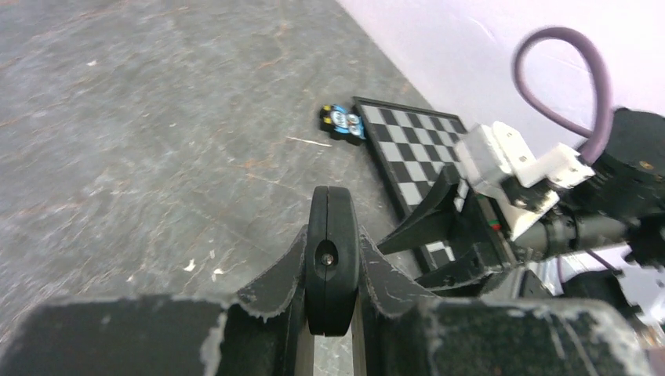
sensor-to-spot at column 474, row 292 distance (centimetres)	27.1
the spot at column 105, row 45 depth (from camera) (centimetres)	35.9
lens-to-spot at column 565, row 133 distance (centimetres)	65.7
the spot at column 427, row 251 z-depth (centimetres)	45.4
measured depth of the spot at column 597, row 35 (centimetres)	56.8
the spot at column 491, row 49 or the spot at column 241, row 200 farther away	spot at column 491, row 49
